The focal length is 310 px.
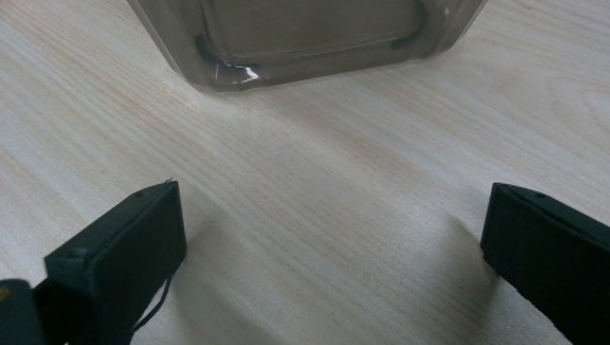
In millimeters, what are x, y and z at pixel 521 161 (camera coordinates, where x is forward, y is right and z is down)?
(111, 78, -4)

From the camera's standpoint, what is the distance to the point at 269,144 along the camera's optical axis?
0.12 m

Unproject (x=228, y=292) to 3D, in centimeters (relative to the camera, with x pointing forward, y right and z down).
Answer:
(9.1, -2.2, 3.5)

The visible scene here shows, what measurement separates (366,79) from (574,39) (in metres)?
0.10

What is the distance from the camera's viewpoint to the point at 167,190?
76 mm

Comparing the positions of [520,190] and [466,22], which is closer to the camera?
[520,190]

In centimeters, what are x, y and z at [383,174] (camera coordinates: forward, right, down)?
(10.9, 2.7, 0.1)

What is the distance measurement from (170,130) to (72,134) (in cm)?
3.7

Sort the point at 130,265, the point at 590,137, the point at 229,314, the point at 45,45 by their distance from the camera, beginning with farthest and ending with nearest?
1. the point at 45,45
2. the point at 590,137
3. the point at 229,314
4. the point at 130,265

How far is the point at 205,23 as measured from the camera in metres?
0.14

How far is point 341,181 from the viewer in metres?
0.11

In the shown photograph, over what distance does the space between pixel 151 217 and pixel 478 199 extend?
0.10 metres

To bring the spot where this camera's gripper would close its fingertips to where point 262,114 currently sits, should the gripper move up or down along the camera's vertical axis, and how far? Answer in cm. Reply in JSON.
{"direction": "up", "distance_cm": 2.9}

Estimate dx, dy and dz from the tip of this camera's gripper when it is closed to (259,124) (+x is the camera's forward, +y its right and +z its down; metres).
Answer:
(0.007, -0.026, -0.025)

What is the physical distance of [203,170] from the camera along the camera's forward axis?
0.361 ft

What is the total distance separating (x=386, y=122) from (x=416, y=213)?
0.121 feet

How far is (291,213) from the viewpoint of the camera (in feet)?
0.34

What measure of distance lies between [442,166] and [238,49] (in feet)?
0.32

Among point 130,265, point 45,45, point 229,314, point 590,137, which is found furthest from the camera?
point 45,45

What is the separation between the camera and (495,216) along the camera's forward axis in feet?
0.26

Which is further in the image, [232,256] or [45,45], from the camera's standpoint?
[45,45]

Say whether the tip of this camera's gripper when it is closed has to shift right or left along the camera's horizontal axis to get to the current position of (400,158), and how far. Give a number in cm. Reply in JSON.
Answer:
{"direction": "right", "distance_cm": 2.6}

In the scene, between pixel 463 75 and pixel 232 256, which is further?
pixel 463 75

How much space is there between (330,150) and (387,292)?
0.167 ft

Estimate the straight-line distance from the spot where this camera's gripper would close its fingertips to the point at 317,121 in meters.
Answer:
0.03

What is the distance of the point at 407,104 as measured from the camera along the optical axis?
0.12 meters

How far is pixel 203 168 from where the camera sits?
11.0cm
